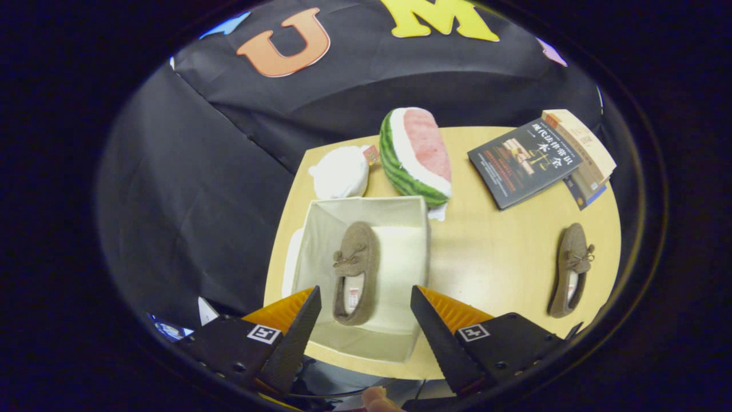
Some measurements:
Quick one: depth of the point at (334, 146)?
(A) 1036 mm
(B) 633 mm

(B)

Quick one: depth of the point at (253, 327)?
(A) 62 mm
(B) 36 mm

(A)

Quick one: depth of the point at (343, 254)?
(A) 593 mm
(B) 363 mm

(B)

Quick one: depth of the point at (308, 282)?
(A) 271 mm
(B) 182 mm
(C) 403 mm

(A)

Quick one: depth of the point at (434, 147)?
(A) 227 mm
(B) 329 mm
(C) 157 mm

(B)

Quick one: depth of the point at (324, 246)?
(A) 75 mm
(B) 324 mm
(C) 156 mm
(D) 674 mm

(B)

